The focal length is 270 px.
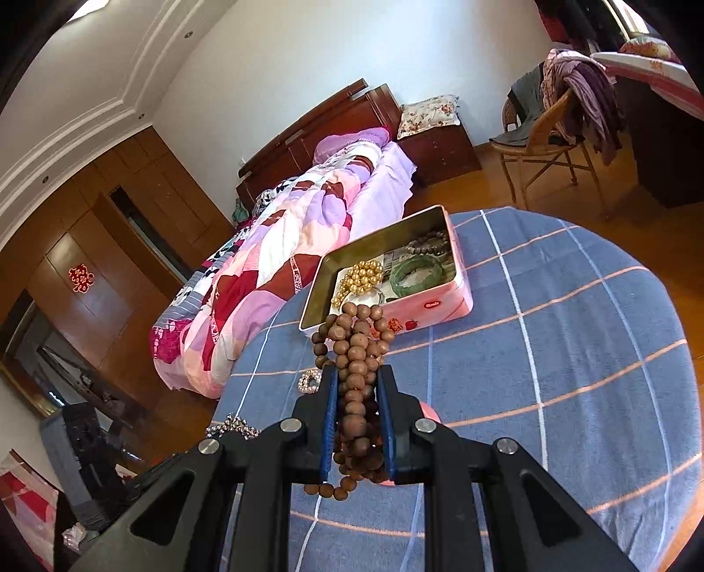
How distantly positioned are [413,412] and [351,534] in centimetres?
16.4

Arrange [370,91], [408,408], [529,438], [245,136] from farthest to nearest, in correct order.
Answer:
[245,136] → [370,91] → [529,438] → [408,408]

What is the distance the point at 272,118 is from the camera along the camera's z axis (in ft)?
7.141

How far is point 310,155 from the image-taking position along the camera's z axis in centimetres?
220.4

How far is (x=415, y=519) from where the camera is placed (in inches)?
5.68

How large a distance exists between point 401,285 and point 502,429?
8.15 inches

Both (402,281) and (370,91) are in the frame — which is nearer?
(402,281)

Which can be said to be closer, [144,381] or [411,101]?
[411,101]

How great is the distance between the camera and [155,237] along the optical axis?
247.9 cm

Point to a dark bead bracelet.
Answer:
(429, 242)

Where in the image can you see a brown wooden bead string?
(356, 352)

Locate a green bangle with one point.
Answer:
(416, 274)

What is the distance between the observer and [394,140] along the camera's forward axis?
1.813m

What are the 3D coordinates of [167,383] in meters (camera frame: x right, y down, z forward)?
(-1.415, 0.605, 1.620)

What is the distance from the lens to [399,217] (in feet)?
4.727

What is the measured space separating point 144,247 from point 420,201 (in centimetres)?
277.2

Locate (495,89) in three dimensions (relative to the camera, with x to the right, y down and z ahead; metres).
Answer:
(1.119, -1.696, 1.428)

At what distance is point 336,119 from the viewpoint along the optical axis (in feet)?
6.302

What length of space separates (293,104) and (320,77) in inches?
15.33

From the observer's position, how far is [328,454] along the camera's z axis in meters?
0.071
